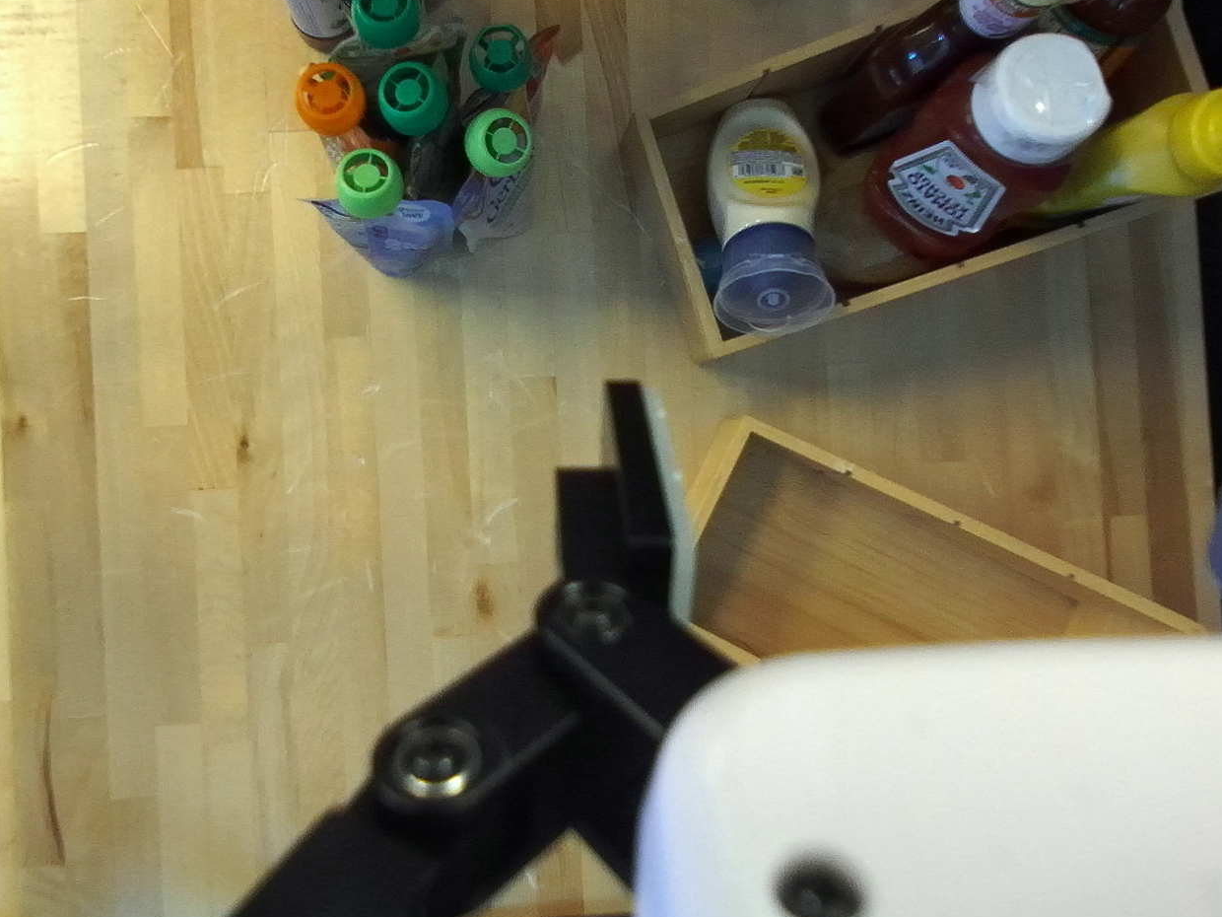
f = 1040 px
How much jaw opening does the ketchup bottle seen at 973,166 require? 72mm
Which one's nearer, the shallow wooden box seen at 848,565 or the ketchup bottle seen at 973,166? The ketchup bottle
